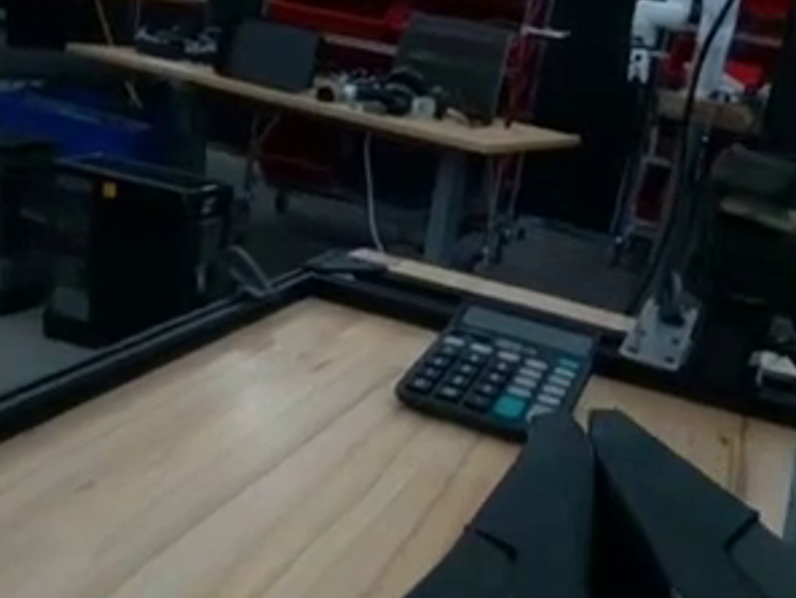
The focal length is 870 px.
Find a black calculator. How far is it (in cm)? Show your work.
Position in the image: (499, 374)
Edges: (429, 349), (578, 395)
Size in the image = sqrt((578 - 429)**2 + (395 - 349)**2) = 156 px
Actual size ~ 11.5 cm
Distance = focal length * actual size / size in the image = 870 * 11.5 / 156 = 64.1 cm
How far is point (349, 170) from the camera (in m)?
3.51
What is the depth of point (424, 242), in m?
3.32
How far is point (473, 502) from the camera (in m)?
0.50
